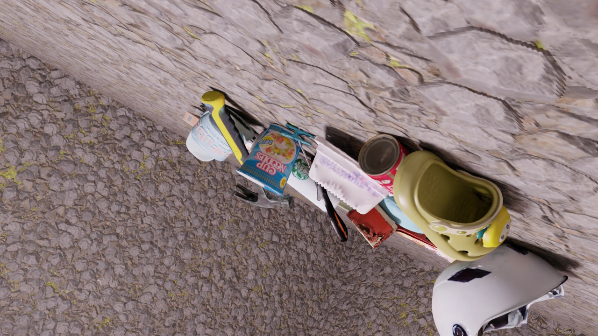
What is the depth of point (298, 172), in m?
0.877
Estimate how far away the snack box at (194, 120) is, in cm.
106.4
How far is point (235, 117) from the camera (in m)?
0.965
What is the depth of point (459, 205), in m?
0.447
